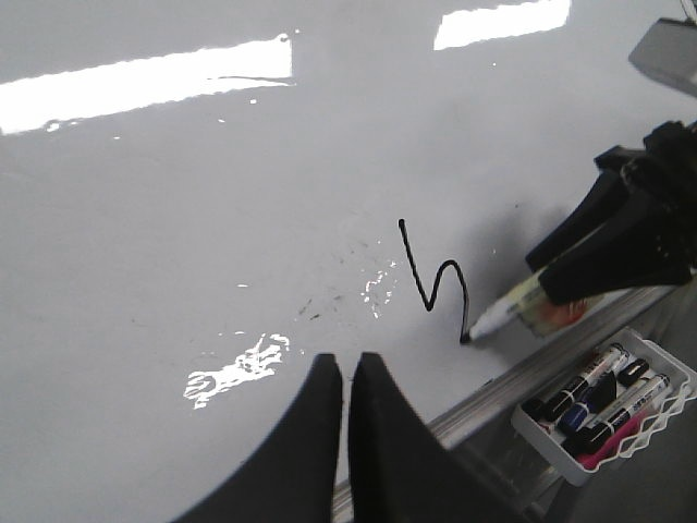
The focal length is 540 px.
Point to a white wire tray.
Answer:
(609, 409)

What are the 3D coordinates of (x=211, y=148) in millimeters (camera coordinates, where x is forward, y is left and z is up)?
(277, 71, 47)

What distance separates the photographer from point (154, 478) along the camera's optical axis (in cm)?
23.4

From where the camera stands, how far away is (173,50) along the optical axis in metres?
0.277

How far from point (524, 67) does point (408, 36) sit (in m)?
0.105

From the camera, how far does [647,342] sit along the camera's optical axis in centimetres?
62.0

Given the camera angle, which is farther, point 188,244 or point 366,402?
point 188,244

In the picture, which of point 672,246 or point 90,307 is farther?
point 672,246

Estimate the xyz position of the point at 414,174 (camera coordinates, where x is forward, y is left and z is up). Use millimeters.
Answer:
(338, -41, 41)

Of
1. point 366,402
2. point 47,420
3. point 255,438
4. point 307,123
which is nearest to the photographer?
point 366,402

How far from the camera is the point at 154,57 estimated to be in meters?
0.272

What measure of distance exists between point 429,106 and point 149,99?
177mm

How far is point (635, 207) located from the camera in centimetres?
28.6

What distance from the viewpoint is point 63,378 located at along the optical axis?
0.226 metres

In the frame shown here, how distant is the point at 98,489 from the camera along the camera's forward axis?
22.3 cm

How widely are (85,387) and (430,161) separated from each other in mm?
231

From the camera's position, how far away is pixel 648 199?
0.283 metres

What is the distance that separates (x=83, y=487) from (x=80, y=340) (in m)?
0.059
